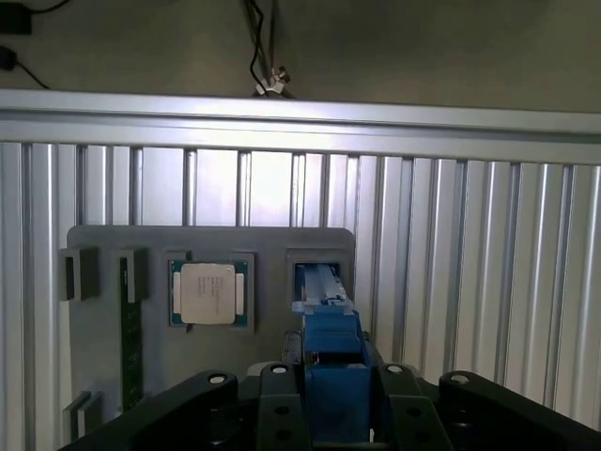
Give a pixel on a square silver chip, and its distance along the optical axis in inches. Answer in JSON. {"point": [207, 293], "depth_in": 10}
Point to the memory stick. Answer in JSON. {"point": [130, 329]}
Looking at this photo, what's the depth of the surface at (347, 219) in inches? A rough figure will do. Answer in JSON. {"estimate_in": 11}
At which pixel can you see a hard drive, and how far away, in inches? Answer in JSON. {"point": null, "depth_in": null}
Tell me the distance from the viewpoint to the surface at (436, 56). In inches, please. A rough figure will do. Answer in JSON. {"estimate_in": 42}
